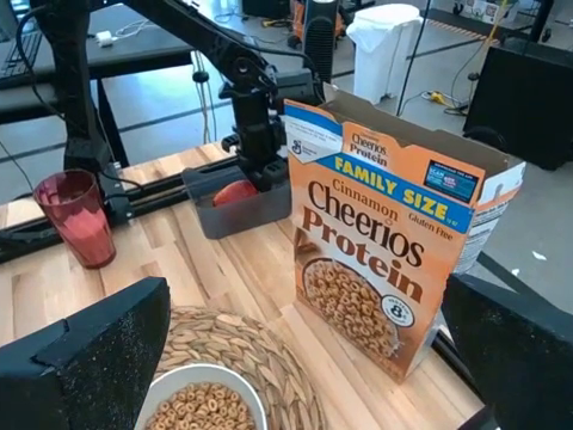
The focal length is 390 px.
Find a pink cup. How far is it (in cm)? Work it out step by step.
Location: (96, 251)
Opposite edges: (55, 174), (113, 258)
Apparent size = sqrt((113 - 55)^2 + (258 - 174)^2) = 102 px
Real size ≈ 16.7 cm
Depth = focal length * real size / apparent size = 390 * 16.7 / 102 = 63.9 cm
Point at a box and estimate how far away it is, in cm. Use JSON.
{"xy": [404, 189], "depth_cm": 34.4}
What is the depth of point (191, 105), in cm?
294.2
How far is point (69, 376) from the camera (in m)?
0.063
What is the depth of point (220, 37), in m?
0.548
